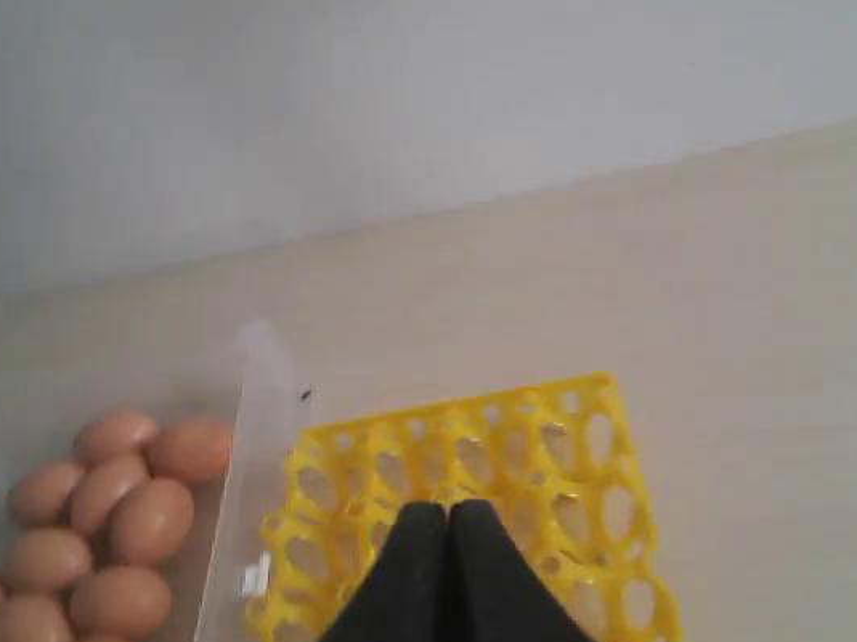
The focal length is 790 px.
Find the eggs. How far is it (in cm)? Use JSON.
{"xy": [117, 602], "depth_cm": 41.5}
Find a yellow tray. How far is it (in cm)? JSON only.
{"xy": [583, 453], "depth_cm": 41.9}
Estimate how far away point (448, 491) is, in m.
0.41
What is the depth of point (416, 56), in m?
0.56
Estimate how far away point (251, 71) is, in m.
0.57
